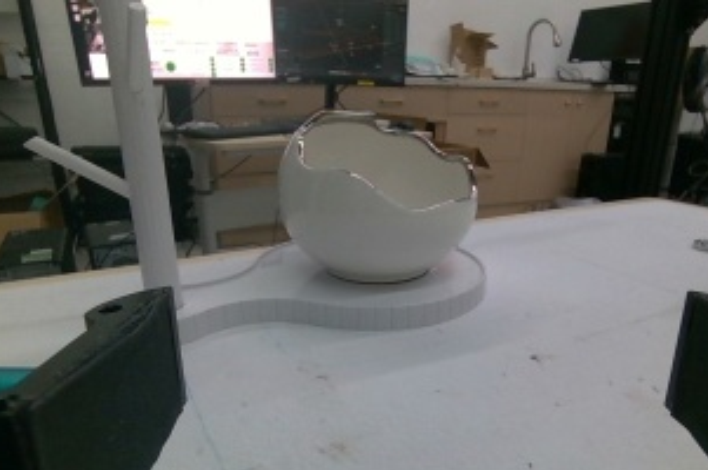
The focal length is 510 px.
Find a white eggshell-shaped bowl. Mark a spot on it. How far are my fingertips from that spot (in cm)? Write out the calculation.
Where the fingertips would meet: at (417, 315), depth: about 11.4 cm
White eggshell-shaped bowl: at (358, 219), depth: about 29.9 cm
Ahead = object depth - fingertip depth = 29.9 - 11.4 = 18.5 cm
Right of the fingertips: about -1.9 cm
Down from the fingertips: about -4.4 cm
Straight-line distance = sqrt(ahead^2 + right^2 + down^2) = sqrt(18.5^2 + (-1.9)^2 + (-4.4)^2) = 19.1 cm
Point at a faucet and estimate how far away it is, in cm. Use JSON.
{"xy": [528, 64], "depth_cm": 317.3}
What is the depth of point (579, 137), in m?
3.309
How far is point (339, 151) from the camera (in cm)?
36.6
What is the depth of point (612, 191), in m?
3.101
